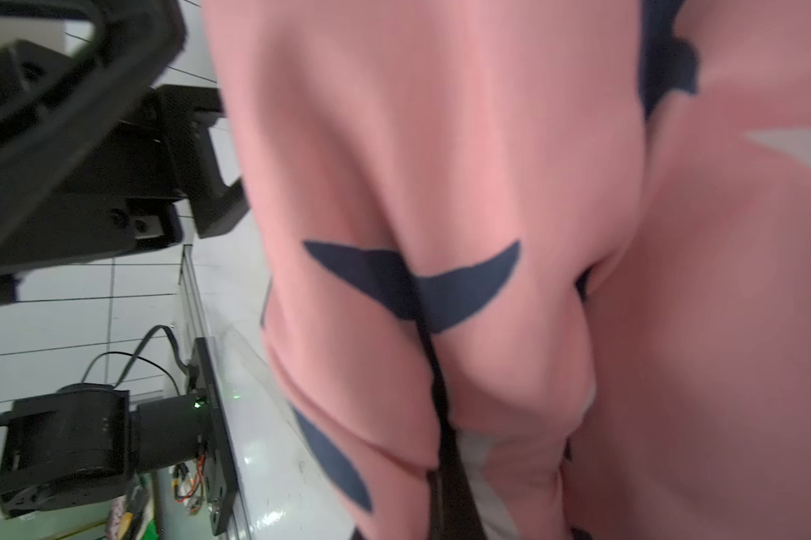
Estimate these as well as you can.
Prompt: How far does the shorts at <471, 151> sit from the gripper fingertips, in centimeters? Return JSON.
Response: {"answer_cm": 8}

